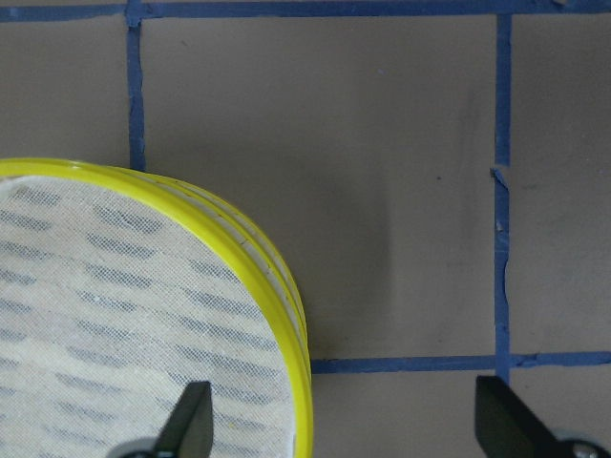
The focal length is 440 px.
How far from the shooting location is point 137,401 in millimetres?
218

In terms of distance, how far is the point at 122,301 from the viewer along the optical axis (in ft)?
0.708

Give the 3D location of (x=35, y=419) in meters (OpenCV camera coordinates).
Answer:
(-0.136, 0.095, 0.221)

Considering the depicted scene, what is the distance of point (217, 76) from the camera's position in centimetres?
29.1

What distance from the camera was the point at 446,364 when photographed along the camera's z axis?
0.305 m

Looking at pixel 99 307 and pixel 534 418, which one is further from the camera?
pixel 99 307

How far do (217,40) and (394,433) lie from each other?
0.956ft

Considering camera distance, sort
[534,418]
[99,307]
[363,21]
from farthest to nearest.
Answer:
[363,21] > [99,307] > [534,418]

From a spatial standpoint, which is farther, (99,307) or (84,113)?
(84,113)

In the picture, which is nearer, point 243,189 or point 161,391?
point 161,391

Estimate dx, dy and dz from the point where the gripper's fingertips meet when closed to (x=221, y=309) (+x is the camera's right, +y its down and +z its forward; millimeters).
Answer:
(-53, -19, 53)

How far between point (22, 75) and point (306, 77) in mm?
186

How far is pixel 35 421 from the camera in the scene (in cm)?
22.1

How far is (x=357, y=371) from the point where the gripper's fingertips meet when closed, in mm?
152

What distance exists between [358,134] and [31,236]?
0.197 metres

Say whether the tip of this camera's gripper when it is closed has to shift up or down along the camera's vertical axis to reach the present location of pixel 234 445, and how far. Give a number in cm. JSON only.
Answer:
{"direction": "down", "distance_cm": 4.9}

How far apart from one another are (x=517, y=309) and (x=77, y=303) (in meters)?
0.271

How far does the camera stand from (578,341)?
305 millimetres

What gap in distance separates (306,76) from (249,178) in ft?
0.252

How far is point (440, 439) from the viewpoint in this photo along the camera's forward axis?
0.309 metres

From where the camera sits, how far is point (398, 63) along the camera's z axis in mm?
291

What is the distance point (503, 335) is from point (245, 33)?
26.6cm

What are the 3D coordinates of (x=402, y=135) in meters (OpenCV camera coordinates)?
(0.063, -0.062, 0.294)

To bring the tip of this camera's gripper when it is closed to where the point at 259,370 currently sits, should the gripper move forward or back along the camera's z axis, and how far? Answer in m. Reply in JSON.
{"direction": "forward", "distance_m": 0.055}

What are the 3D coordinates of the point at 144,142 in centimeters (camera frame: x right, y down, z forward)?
(-10.7, -5.7, 29.3)

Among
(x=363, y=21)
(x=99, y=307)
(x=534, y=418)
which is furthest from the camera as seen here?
(x=363, y=21)

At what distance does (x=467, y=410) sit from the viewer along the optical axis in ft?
1.009
